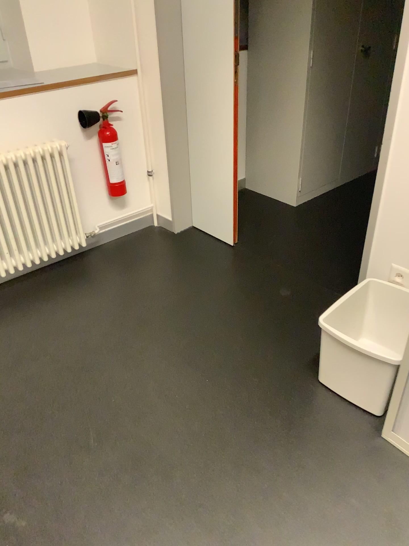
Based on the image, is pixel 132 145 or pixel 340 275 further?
pixel 132 145

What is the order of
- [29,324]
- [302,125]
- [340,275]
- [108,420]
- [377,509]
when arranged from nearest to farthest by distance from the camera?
1. [377,509]
2. [108,420]
3. [29,324]
4. [340,275]
5. [302,125]

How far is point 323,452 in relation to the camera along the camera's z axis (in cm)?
156

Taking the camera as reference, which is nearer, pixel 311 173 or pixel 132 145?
pixel 132 145

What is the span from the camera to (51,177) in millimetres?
2309

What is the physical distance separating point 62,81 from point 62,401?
64.6 inches

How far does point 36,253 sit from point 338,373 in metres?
1.64

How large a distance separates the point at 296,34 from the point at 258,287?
156 centimetres

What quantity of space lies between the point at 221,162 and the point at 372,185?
103cm

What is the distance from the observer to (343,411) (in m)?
1.70

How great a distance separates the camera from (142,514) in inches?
55.0

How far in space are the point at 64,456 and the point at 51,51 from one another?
7.39 feet

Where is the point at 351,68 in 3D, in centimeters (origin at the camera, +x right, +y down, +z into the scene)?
(101, -135, 308)

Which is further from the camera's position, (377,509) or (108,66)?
(108,66)

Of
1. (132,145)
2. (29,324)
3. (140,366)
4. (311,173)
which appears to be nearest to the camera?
(140,366)

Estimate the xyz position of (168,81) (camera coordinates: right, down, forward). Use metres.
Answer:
(-0.20, -1.04, 2.55)

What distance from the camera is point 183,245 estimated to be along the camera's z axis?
9.22 ft

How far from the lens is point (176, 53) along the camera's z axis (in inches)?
97.4

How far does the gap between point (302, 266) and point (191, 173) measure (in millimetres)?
877

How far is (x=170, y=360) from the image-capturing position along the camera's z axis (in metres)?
1.97

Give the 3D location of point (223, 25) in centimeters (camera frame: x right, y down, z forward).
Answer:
(10, -117, 220)

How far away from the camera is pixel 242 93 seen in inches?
126

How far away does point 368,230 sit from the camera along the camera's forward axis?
71.4 inches
